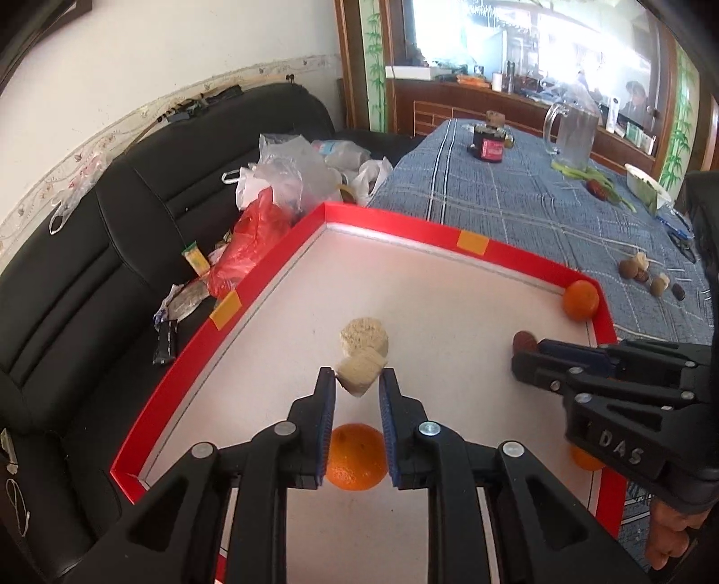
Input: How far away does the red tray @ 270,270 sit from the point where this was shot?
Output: 19.4 centimetres
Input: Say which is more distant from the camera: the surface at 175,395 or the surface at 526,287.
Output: The surface at 526,287
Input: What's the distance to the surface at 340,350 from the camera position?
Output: 16.5 centimetres
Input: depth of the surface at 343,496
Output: 10.9 centimetres
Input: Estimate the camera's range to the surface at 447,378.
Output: 15.1 centimetres
